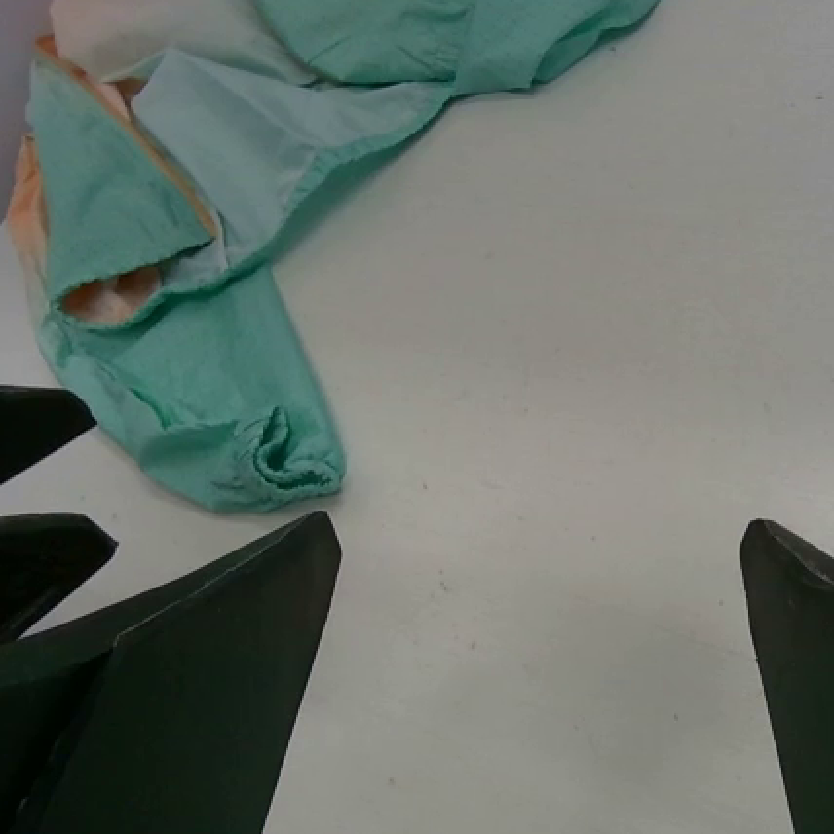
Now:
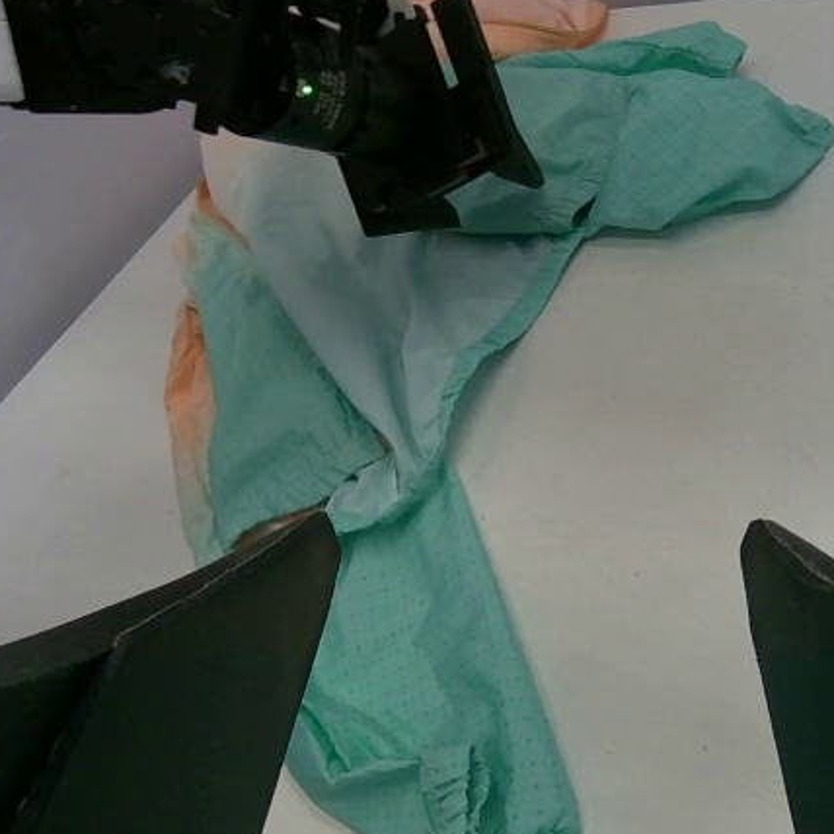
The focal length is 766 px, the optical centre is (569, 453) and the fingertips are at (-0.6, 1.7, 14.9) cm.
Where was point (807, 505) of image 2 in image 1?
[766, 454]
